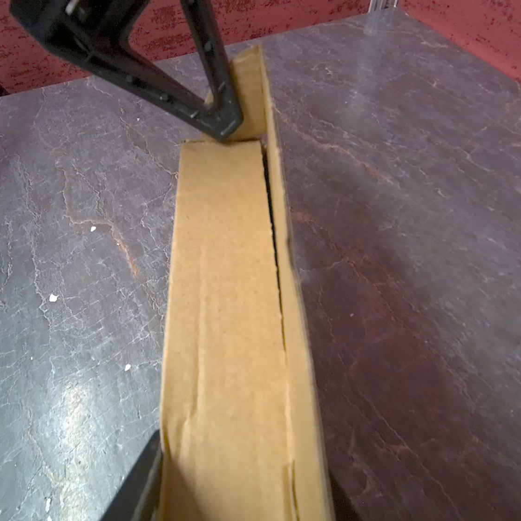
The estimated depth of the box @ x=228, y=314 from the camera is 10.3 centimetres.
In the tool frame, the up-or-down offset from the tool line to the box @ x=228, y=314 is 2.9 centimetres up.
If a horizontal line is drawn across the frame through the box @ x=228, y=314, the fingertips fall below it.
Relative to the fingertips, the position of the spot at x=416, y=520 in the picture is lower.
